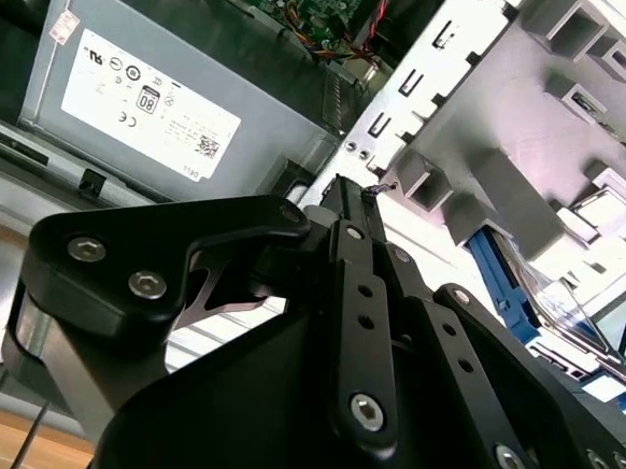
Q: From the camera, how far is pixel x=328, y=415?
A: Roughly 6.2 centimetres
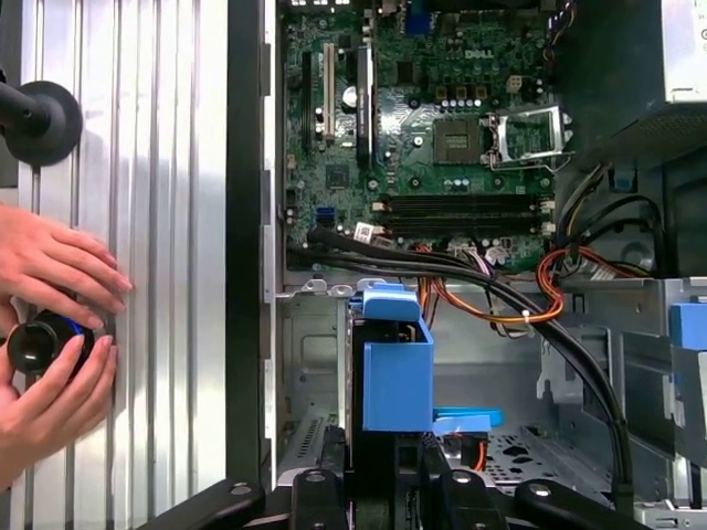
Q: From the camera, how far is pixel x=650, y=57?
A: Roughly 27.1 centimetres
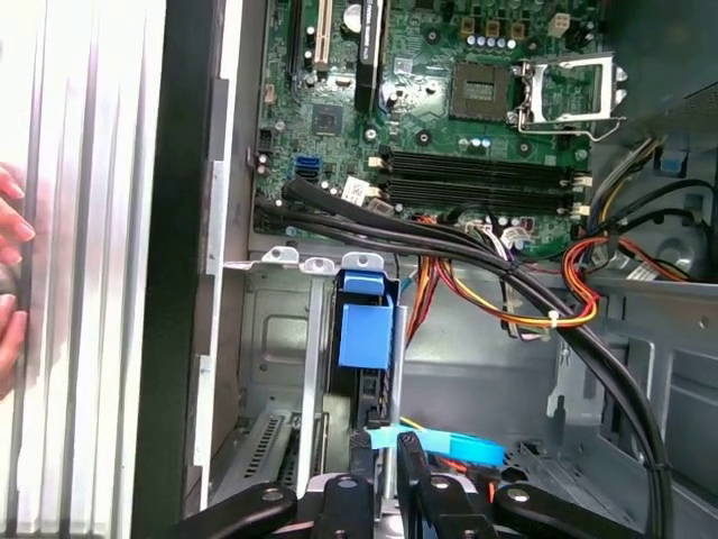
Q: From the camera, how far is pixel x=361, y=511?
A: Roughly 9.5 centimetres
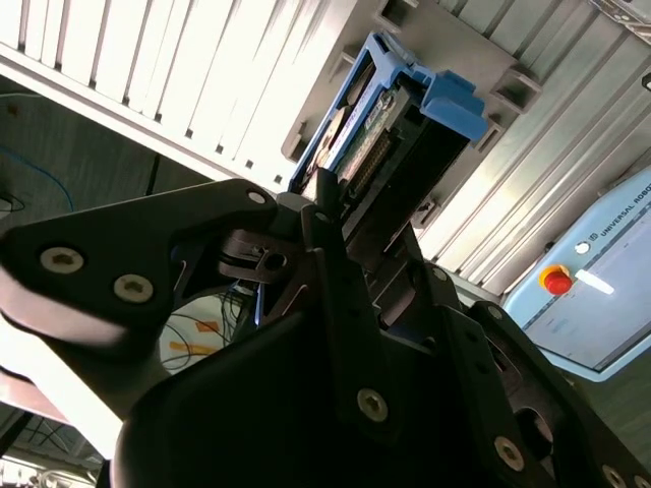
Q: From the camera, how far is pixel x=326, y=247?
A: Roughly 10.5 centimetres
